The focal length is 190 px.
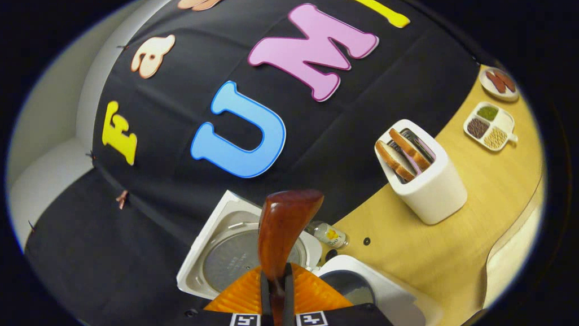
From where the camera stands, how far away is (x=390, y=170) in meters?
0.326

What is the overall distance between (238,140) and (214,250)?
42.9cm

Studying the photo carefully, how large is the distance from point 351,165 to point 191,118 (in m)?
0.595

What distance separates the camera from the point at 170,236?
2.452 ft

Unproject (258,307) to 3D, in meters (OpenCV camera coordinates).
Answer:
(-0.014, 0.084, 0.064)

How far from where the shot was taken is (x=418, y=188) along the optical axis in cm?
24.6

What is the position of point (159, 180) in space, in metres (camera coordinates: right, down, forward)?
(-0.578, 0.073, 0.655)

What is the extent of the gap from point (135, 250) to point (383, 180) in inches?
51.75

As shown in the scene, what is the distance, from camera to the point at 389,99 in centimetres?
48.0

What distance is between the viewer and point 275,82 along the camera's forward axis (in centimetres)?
50.5

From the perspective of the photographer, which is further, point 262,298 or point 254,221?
point 254,221

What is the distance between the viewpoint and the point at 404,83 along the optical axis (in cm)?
44.4

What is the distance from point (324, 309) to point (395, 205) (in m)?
0.472

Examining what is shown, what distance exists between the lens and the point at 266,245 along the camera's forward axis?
0.093m

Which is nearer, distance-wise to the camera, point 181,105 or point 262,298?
point 262,298

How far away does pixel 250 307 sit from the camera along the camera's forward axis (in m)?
0.062

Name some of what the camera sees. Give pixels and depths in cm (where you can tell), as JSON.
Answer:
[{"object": "wooden table", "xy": [454, 252]}, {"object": "chopstick holder", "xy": [429, 185], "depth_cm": 23.5}, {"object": "cooker", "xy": [392, 300]}, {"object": "small plate", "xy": [499, 83]}, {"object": "small bottle", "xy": [331, 235], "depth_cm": 47.9}, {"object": "spoon", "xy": [285, 224], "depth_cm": 9.0}]

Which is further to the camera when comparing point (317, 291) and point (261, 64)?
point (261, 64)
